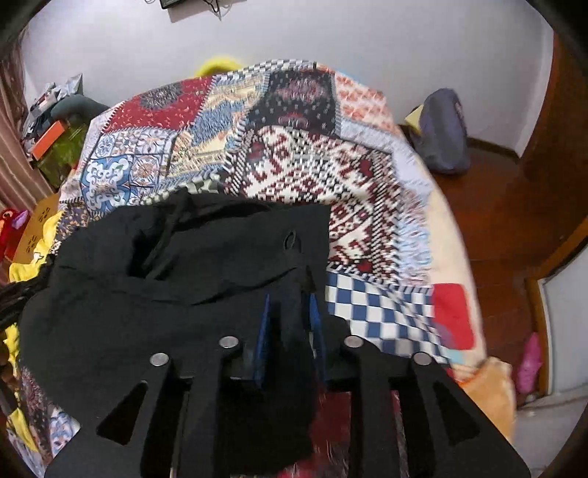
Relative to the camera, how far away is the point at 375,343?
0.565 ft

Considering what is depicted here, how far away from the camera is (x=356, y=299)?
19.6 cm

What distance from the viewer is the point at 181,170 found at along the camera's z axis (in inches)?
12.44

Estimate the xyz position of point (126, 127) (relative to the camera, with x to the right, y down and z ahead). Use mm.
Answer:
(-357, -259, 355)

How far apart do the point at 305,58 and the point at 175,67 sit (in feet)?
2.369

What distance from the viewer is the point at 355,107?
1.106 ft

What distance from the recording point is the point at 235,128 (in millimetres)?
307

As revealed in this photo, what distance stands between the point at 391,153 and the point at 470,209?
0.891 m

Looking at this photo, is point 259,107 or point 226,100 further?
point 226,100

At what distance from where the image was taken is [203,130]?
0.359 metres

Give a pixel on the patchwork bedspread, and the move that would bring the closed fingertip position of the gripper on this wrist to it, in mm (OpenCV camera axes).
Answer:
(312,165), offset (31, -138, 150)

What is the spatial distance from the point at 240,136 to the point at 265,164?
0.224ft

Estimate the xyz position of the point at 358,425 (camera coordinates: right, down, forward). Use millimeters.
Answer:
(19, 49, 44)

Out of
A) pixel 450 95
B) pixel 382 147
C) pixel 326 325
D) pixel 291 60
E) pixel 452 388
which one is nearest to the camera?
pixel 452 388

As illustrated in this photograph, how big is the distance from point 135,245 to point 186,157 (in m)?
0.236

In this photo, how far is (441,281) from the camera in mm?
234

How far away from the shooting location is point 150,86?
0.927 metres

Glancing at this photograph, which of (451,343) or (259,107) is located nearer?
(451,343)
